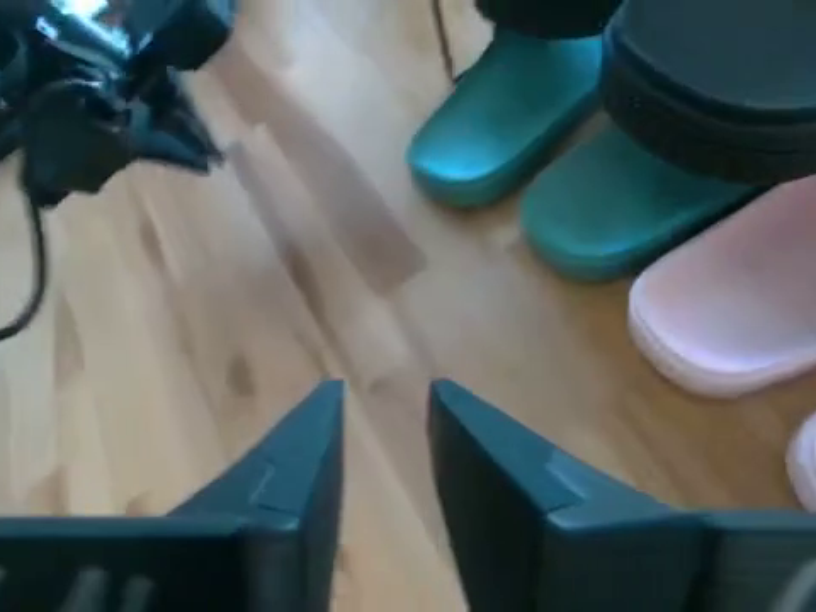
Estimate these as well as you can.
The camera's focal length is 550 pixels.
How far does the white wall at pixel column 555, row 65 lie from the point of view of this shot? I don't see the white wall anywhere in the frame.
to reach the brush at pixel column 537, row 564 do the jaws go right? This image doesn't seem to have a brush in it.
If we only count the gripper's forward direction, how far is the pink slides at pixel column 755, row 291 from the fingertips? roughly 6.5 inches
